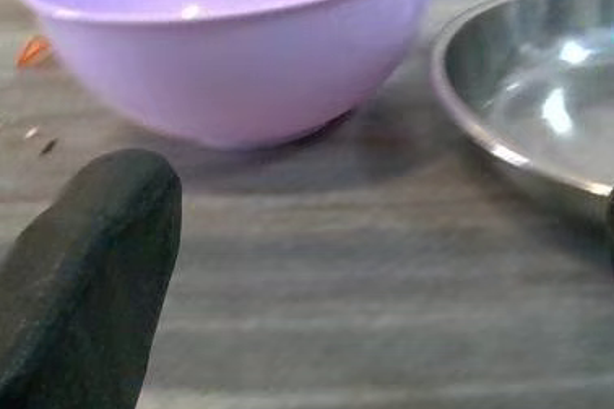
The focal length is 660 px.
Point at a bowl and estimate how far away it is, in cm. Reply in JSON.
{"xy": [234, 15], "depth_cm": 16.9}
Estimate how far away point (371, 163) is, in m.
0.223
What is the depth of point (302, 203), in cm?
20.7
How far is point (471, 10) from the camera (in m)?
0.247
